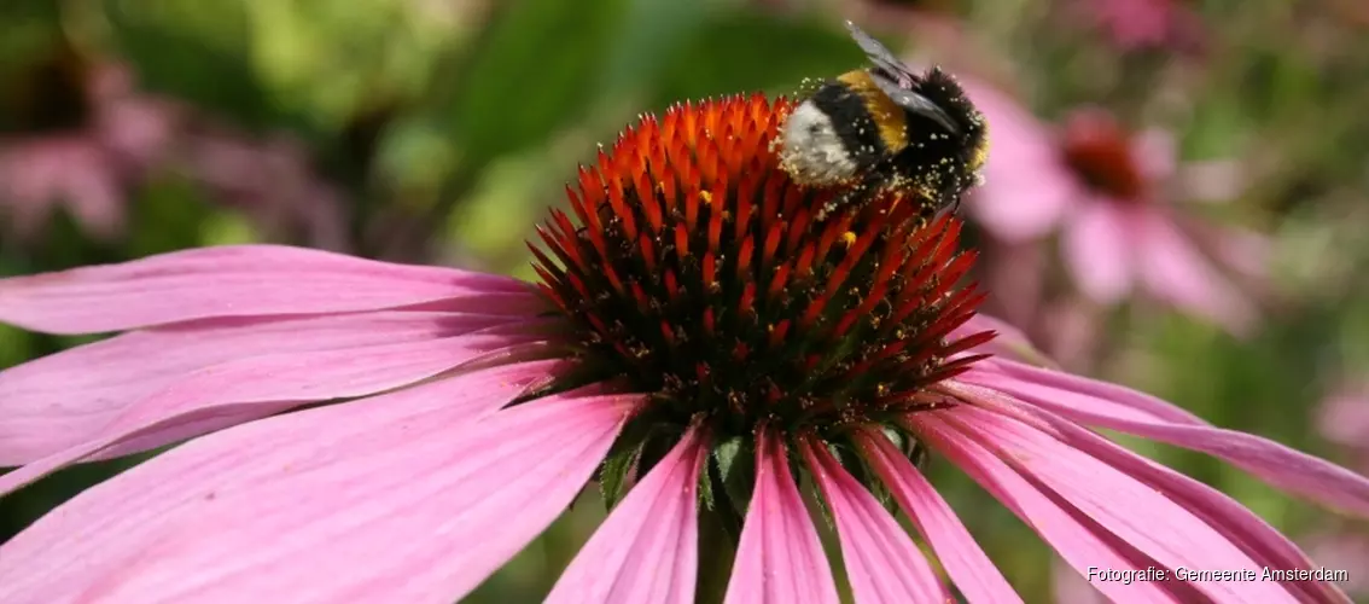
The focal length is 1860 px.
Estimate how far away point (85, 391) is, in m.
0.155
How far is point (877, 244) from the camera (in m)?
0.167
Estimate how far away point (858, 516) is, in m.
0.146
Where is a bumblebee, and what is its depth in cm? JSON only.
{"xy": [886, 133], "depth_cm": 15.9}
